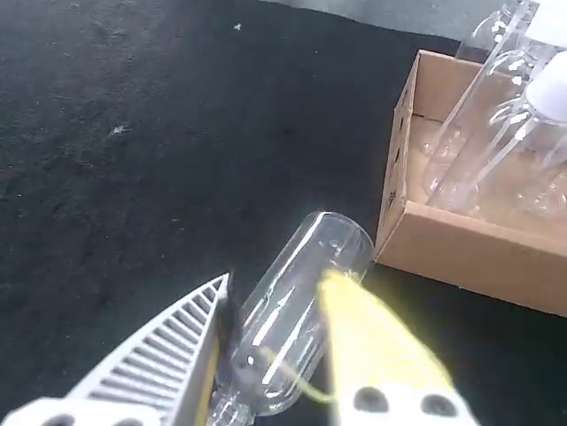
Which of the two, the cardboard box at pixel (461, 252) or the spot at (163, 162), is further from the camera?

the spot at (163, 162)

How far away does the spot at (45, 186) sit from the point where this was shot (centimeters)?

25.3 cm

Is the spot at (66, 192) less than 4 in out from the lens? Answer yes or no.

no

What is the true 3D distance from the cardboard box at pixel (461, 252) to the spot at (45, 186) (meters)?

0.246 m

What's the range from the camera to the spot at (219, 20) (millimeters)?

391 mm

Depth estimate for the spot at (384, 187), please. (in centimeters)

27.7 cm

